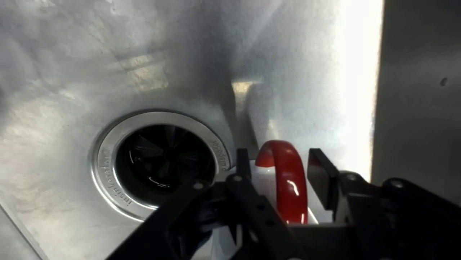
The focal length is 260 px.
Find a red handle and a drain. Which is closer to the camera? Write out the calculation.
Red handle: at (277, 154), depth: about 16.9 cm
Drain: at (160, 151), depth: about 25.2 cm
Compare the depths: 16.9 < 25.2
Closer: red handle
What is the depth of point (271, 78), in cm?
19.8
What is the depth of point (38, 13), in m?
0.17
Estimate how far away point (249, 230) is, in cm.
9.2
